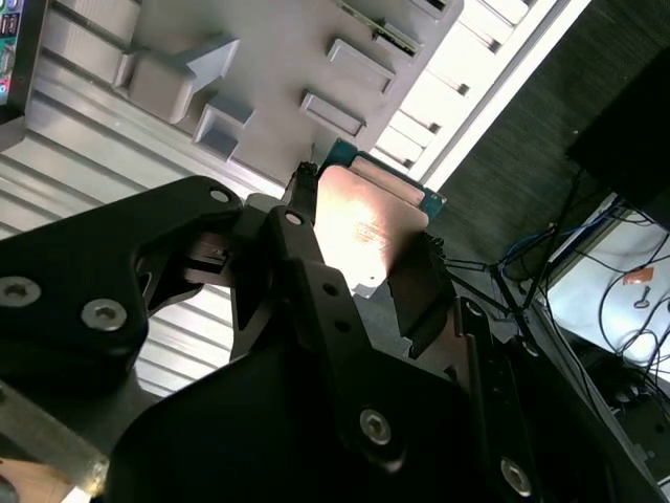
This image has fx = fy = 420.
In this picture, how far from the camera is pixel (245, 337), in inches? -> 3.8 in
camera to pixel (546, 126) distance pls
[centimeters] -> 120.0 cm
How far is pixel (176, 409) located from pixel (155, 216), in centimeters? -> 4.5 cm
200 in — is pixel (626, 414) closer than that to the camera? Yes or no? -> Yes
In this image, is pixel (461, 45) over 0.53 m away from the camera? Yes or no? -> No
